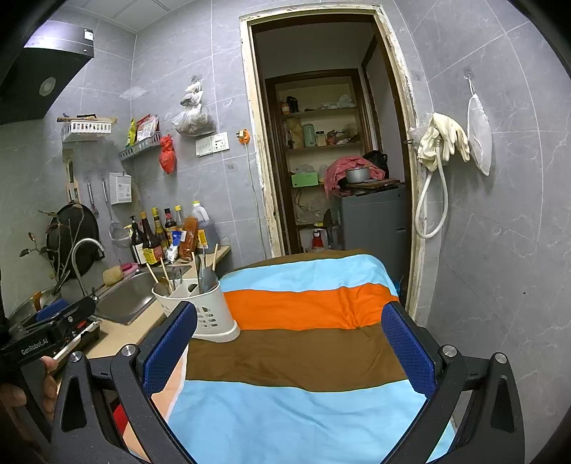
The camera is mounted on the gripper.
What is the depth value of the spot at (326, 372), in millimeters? 308 mm
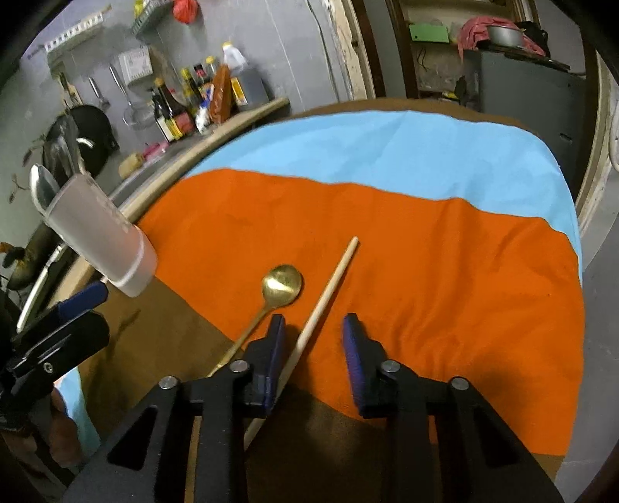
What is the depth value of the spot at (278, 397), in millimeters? 103 mm
